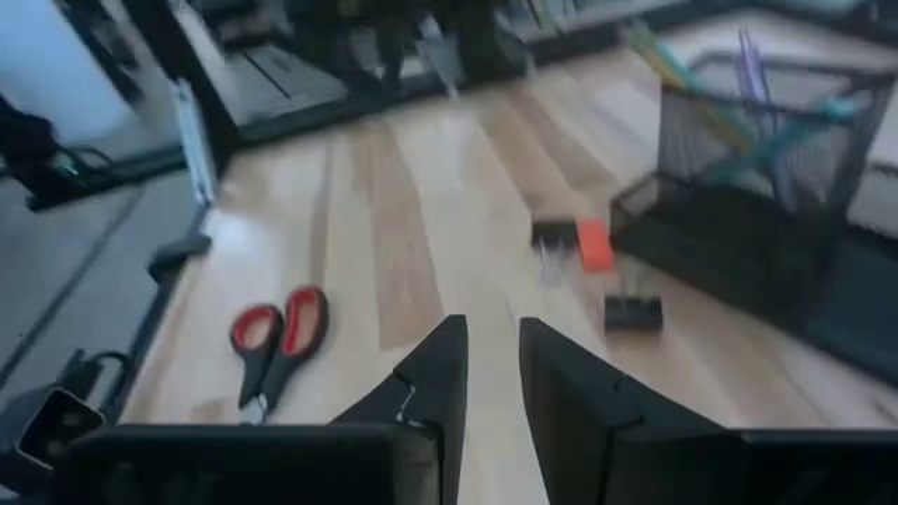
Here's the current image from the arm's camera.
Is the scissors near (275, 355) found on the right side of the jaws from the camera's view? no
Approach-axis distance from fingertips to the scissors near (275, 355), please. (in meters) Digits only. 0.166
